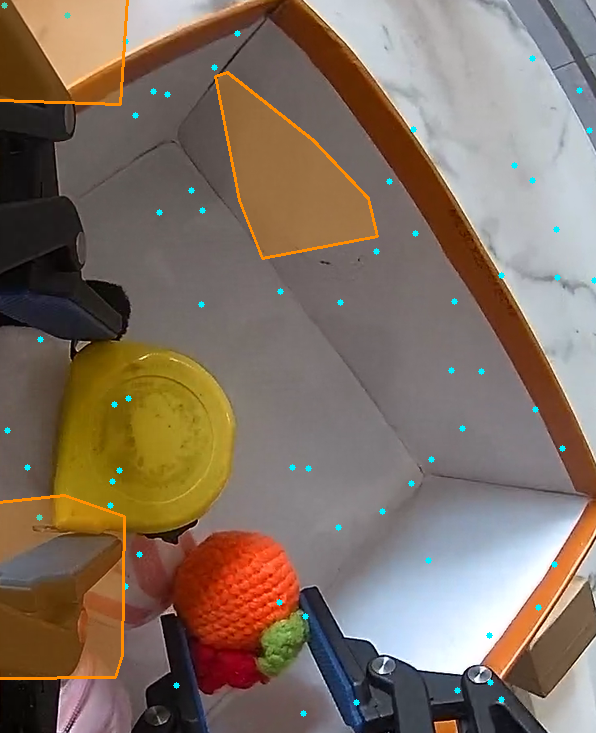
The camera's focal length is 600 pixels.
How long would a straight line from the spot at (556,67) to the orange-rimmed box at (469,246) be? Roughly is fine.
~1.21 m
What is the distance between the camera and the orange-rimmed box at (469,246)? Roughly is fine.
~0.18 m
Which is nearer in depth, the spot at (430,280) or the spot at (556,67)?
the spot at (430,280)
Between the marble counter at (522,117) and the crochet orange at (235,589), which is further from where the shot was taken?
the marble counter
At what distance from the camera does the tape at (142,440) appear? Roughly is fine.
~0.15 m
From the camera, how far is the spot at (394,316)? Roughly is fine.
~0.23 m
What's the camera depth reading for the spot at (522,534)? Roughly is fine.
~0.22 m
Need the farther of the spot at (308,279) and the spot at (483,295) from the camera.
the spot at (308,279)
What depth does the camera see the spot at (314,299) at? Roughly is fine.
~0.26 m
